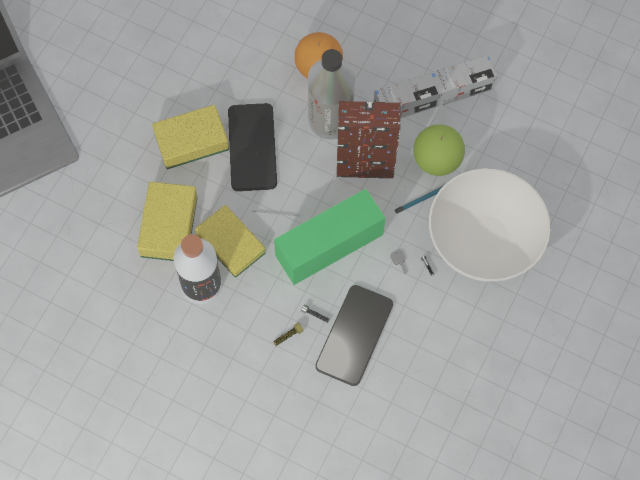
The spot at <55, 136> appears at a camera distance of 2.00 meters.
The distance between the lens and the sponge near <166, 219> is 1.92 meters.
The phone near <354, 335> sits 1.89 meters from the camera.
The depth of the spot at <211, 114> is 1.99 meters.
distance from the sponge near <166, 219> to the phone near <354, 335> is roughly 0.33 meters
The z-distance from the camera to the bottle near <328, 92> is 1.88 meters.
